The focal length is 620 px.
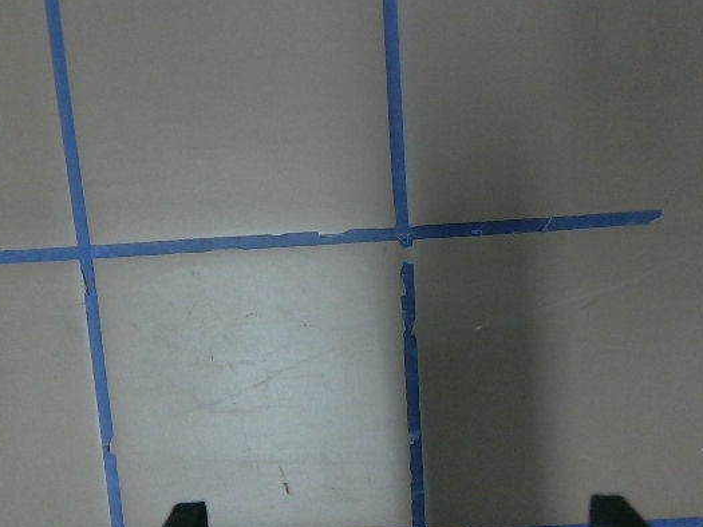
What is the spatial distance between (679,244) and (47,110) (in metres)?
0.47

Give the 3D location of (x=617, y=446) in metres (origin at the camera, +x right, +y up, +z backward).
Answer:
(0.205, -0.141, -0.473)

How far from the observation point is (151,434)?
0.48 metres

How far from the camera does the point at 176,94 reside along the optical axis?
0.46m

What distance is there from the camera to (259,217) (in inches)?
18.24

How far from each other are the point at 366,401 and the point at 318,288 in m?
0.10

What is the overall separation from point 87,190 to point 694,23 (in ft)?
1.48

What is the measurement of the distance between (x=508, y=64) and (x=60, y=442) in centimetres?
44.6

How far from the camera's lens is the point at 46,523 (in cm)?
49.5

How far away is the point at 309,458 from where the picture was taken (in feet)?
1.58

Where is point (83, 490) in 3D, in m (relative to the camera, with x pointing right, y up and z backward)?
(-0.215, -0.183, -0.491)

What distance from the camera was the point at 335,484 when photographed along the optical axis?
0.48 m

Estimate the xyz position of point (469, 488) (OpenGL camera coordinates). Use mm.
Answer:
(92, -177, -481)

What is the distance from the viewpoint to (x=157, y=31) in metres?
0.45

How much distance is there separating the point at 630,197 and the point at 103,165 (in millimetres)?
386

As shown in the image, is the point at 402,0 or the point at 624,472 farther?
the point at 624,472

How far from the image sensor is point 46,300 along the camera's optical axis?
1.558 feet

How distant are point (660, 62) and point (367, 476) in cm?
37.3

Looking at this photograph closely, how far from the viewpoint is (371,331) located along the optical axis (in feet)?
1.54

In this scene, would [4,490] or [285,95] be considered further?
[4,490]

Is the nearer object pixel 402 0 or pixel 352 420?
pixel 402 0
